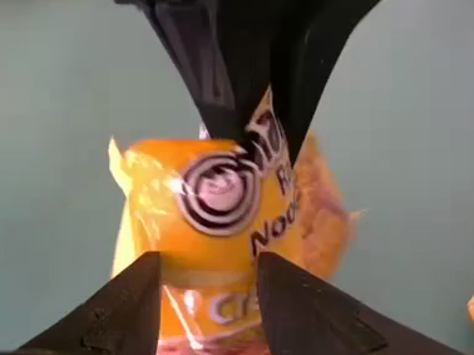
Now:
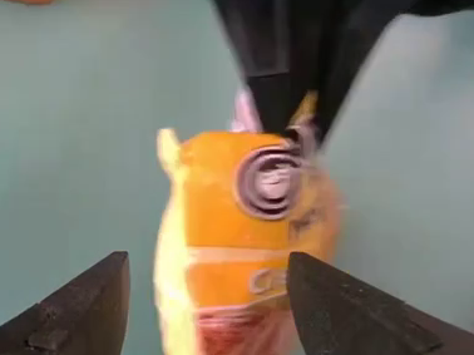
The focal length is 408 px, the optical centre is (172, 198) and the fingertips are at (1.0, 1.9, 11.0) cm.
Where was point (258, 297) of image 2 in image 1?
[227, 328]
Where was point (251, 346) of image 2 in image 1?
out of view
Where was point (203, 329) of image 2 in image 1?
out of view
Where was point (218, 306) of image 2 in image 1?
[180, 338]
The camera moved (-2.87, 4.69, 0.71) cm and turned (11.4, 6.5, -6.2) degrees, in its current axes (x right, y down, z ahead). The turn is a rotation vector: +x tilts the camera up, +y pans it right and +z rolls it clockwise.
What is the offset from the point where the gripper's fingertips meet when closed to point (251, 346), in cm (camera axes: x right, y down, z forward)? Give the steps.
Same point in image 1: out of view, so can't triangulate
Estimated depth ≈ 12.6 cm
Right of the camera = (x - centre x) * depth / focal length = (251 - 172) * 12.6 / 408 = 2.4 cm
Down from the camera = (y - centre y) * depth / focal length = (346 - 198) * 12.6 / 408 = 4.6 cm
From the fingertips = (right, down, depth) - fingertips = (2.4, 4.6, 12.6) - (1.0, 1.9, 11.0) = (1.4, 2.7, 1.6) cm
Between the fingers? no
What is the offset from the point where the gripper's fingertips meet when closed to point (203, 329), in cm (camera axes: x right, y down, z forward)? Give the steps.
Same point in image 1: out of view, so can't triangulate
Estimated depth ≈ 12.4 cm
Right of the camera = (x - centre x) * depth / focal length = (203 - 172) * 12.4 / 408 = 0.9 cm
Down from the camera = (y - centre y) * depth / focal length = (329 - 198) * 12.4 / 408 = 4.0 cm
From the fingertips = (right, down, depth) - fingertips = (0.9, 4.0, 12.4) - (1.0, 1.9, 11.0) = (-0.1, 2.1, 1.4) cm
Between the fingers? no
